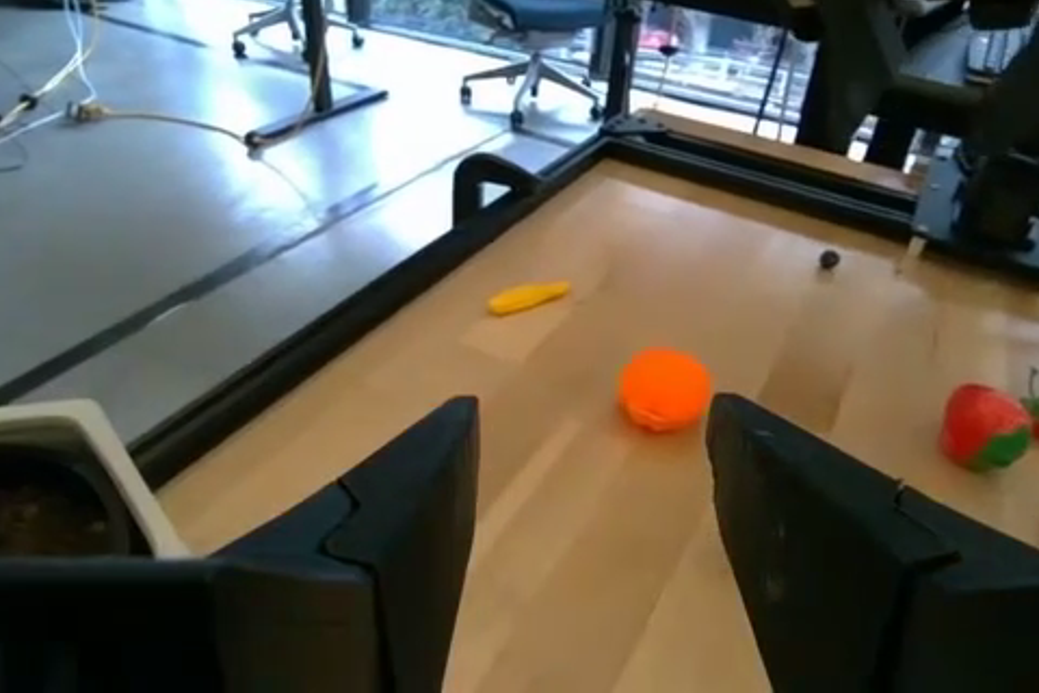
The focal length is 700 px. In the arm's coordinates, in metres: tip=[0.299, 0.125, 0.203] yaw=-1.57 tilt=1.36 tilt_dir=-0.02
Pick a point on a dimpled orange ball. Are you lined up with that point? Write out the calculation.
Dimpled orange ball: at (665, 380)
Going straight down, the gripper lands: below the image
Error right in the image ≈ 0.079 m
Error up in the image ≈ 0.239 m
Image right, in the arm's axes = (cos(yaw), sin(yaw)) = (cos(-1.57), sin(-1.57)) = (0.001, -1.000)
Image up, in the arm's axes = (-sin(yaw), cos(yaw)) = (1.000, 0.001)
Move = error right * image right + error up * image up = 0.079 * (0.001, -1.000) + 0.239 * (1.000, 0.001) = (0.239, -0.079) m
Goal = tip + move = (0.299, 0.125) + (0.239, -0.079) = (0.538, 0.046) m
Length of the move = sqrt(0.239^2 + (-0.079)^2) = 0.252 m
Lined up (within 0.02 m)? 0.252 >= 0.02, so no
